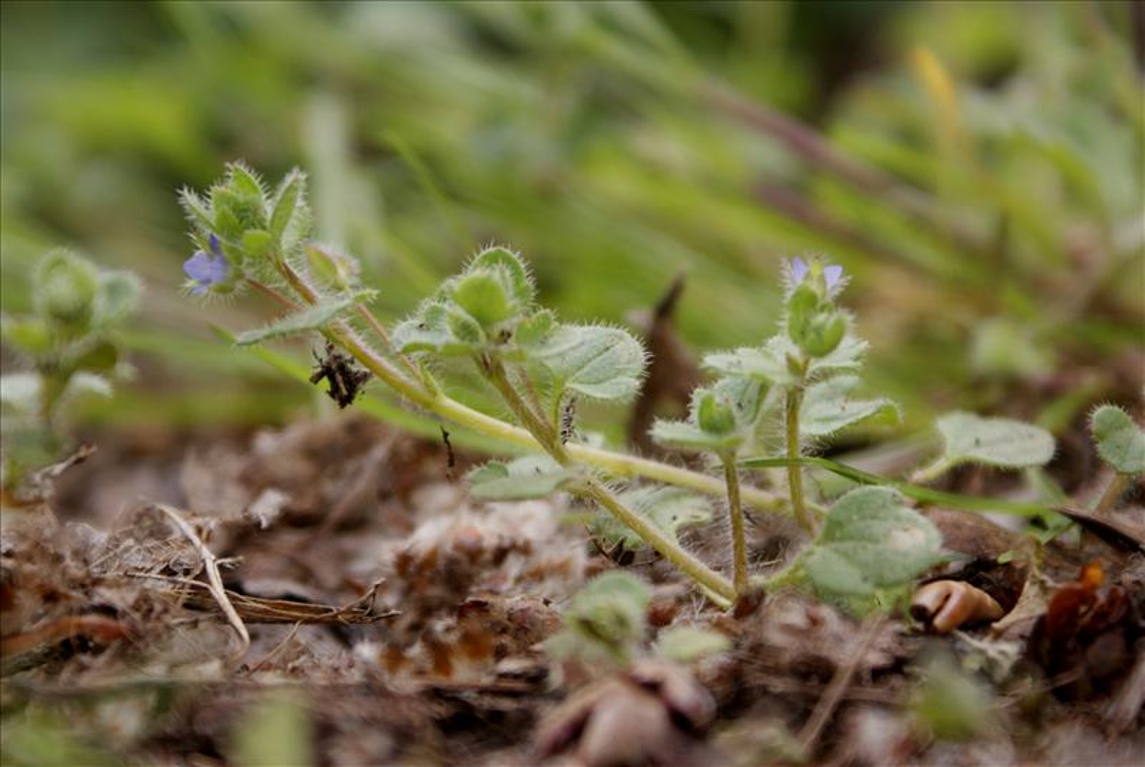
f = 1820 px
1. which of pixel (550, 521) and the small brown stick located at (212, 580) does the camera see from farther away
pixel (550, 521)
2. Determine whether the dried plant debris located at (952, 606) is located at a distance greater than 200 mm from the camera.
no
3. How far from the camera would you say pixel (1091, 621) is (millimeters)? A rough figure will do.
141 mm from the camera.
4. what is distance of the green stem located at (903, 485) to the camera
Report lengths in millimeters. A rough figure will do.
The green stem located at (903, 485) sits about 152 mm away.
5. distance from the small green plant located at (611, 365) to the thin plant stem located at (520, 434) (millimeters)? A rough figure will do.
I get 11 mm.
